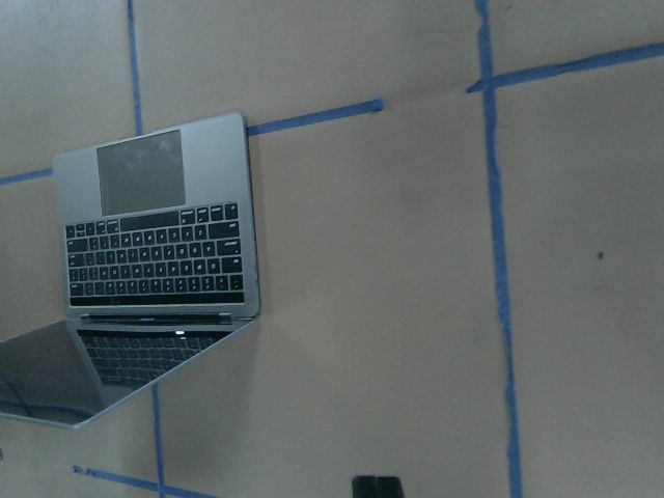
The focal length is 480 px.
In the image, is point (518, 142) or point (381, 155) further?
point (381, 155)

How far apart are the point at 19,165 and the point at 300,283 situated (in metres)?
0.481

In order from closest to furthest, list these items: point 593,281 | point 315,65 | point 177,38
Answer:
point 593,281 → point 315,65 → point 177,38

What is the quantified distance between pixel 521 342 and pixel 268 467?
0.287 metres

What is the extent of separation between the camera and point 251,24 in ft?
1.627

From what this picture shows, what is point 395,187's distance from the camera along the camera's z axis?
43.0cm

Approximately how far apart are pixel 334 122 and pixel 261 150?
8.5 centimetres

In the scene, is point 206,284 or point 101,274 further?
point 101,274

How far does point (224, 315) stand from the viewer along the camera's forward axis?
1.663 ft

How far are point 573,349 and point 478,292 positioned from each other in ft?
0.268

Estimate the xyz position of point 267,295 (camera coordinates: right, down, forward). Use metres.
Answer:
(-0.068, 0.049, 0.492)

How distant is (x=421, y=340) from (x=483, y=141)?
177mm

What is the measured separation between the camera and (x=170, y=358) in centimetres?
42.3

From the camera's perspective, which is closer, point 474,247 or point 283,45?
point 474,247

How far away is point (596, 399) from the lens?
14.27 inches

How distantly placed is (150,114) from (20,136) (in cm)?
25.4

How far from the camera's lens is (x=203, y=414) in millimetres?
532

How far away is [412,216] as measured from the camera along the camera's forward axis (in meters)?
0.423

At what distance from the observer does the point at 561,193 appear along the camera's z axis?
37.1 cm

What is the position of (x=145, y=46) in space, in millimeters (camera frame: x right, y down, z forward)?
(-220, -236, 563)

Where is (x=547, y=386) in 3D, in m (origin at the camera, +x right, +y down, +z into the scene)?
(0.168, 0.110, 0.377)

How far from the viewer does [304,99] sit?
0.470 metres

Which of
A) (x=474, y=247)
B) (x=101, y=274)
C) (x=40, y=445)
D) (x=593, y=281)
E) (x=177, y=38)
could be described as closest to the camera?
(x=593, y=281)
